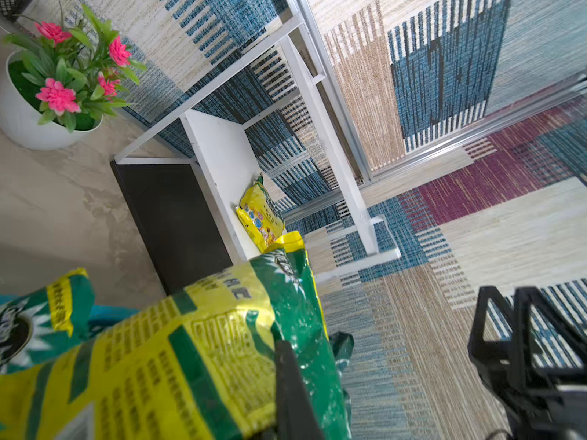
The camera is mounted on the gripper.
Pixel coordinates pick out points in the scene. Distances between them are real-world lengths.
the spot at x=429, y=136 distance from the spot at x=354, y=25 - 37.8 centimetres
the spot at x=93, y=134 to the spot at x=195, y=202 dist - 22.3 centimetres
more distant of the spot at x=429, y=136 / the spot at x=195, y=202 - the spot at x=429, y=136
sensor-to-spot at x=292, y=164 distance - 73.7 centimetres
dist the spot at x=292, y=164 to the spot at x=349, y=186 - 44.5 centimetres
depth of the spot at x=349, y=186 - 31.5 centimetres
